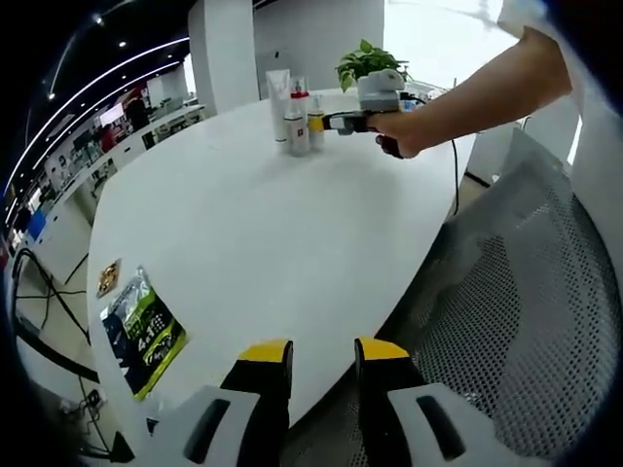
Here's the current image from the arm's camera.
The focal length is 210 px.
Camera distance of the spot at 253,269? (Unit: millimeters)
217
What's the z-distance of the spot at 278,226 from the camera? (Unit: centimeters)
25.8
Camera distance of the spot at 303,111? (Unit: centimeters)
34.1
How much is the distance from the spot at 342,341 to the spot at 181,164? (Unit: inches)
22.2
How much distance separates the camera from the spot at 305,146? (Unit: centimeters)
38.2
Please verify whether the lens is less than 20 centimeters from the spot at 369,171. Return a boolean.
false
